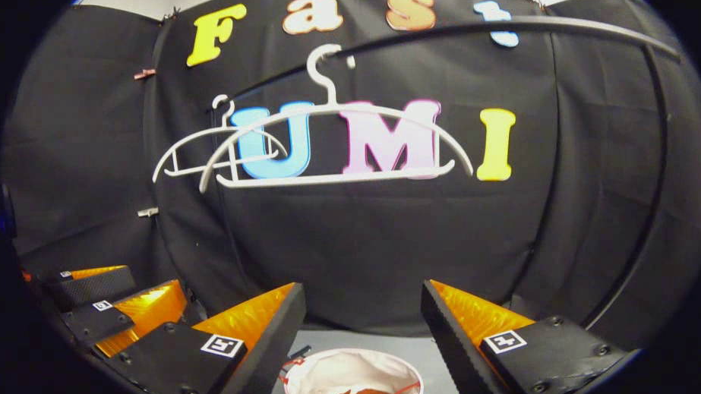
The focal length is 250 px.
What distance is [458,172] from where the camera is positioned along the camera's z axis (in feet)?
2.693

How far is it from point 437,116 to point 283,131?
54.1cm

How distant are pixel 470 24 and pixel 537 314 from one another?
60.89 inches

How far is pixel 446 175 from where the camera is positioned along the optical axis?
826mm

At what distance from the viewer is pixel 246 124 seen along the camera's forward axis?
78.9cm

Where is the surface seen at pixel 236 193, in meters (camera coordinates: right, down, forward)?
(-0.449, -0.007, 0.886)

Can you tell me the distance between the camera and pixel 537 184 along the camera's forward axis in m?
0.816

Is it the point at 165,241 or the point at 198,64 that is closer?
the point at 198,64

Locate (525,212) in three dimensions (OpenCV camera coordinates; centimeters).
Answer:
(76.1, 9.6, 86.0)

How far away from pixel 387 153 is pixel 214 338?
793 mm

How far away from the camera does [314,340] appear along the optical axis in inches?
48.29

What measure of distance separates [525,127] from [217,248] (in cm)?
142.8

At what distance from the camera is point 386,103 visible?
0.762 m

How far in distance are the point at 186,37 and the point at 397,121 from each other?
1021 millimetres

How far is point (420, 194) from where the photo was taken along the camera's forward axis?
2.794 ft

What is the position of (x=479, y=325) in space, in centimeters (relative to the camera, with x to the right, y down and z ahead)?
(5.6, 6.6, 8.3)

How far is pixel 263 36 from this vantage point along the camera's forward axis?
0.683 m

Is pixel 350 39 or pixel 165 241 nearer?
pixel 350 39

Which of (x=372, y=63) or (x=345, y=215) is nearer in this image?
(x=372, y=63)

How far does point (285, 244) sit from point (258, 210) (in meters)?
0.186

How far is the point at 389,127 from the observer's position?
77.8 cm
